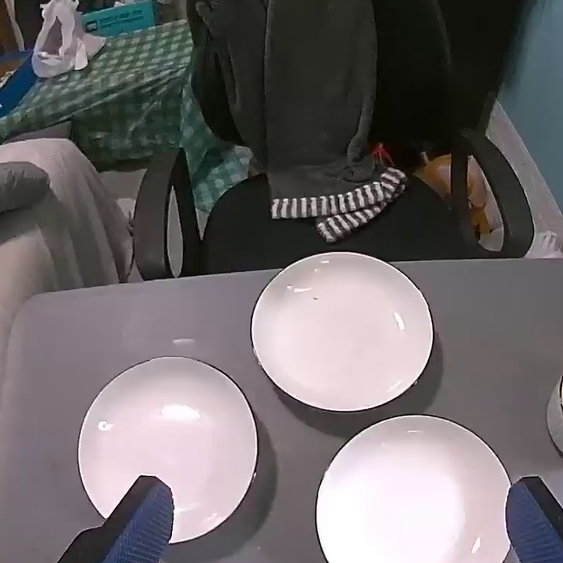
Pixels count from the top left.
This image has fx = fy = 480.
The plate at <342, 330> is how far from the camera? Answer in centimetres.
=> I'd say 44.8 cm.
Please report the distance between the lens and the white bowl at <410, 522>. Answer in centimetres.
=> 38.1 cm or so.
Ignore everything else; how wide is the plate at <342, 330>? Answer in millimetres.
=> Around 168 mm across.
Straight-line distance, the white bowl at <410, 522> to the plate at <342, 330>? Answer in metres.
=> Approximately 0.187 m.
